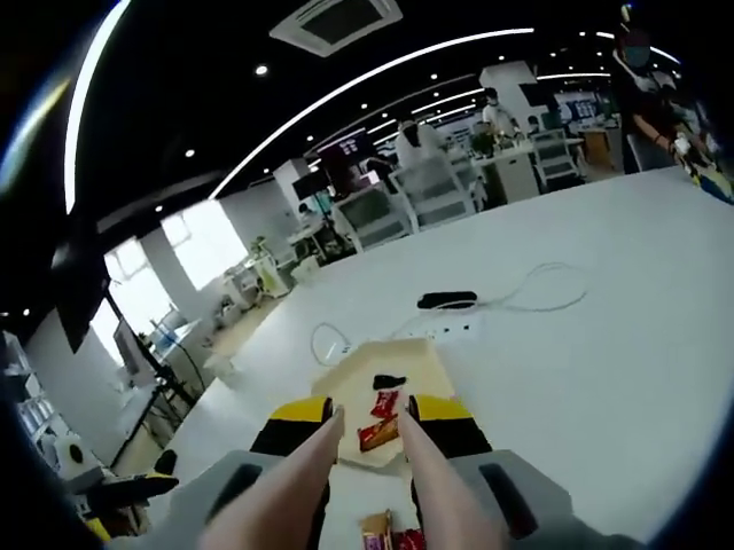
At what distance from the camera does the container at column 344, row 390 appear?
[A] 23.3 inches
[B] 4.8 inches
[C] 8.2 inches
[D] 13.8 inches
[D] 13.8 inches
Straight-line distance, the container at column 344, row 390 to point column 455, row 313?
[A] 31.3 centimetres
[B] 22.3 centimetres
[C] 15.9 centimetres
[B] 22.3 centimetres
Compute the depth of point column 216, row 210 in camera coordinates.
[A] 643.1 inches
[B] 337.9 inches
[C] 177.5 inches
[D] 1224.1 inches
[C] 177.5 inches
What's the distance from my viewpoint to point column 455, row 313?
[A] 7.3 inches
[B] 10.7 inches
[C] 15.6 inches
[C] 15.6 inches
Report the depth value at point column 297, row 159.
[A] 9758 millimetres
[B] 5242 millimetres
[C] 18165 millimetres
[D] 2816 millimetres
[B] 5242 millimetres
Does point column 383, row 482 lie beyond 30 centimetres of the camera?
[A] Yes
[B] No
[B] No
